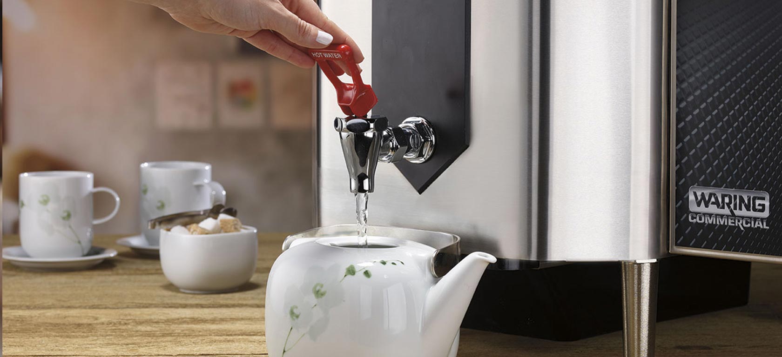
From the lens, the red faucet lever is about 86.2 cm away.
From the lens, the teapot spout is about 82.8 cm away.
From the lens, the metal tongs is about 120.2 cm away.
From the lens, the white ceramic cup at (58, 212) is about 125.6 cm away.
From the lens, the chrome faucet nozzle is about 85.6 cm away.
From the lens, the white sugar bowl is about 113.5 cm away.
